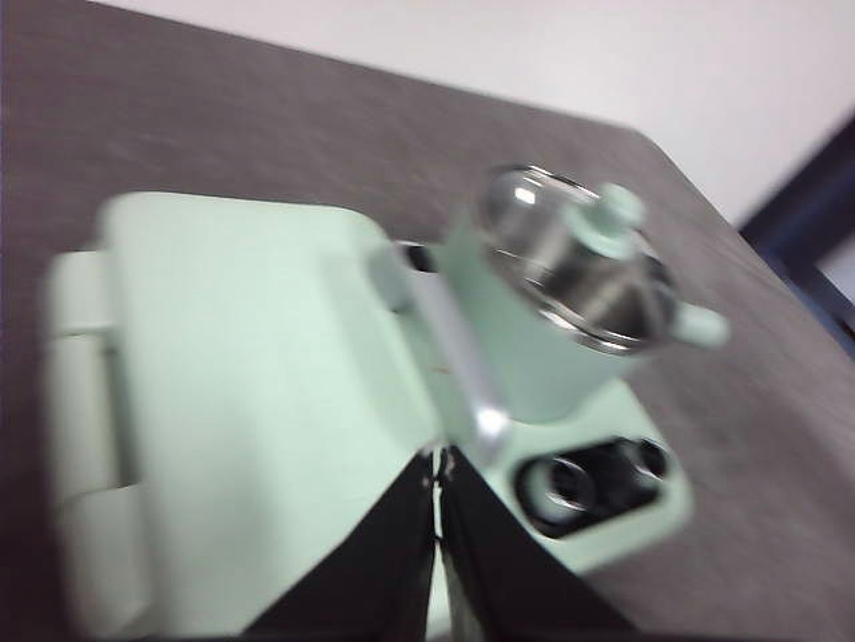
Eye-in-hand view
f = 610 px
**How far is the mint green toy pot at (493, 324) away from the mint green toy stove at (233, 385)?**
Approximately 5.9 in

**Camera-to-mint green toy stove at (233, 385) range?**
Approximately 11.0 in

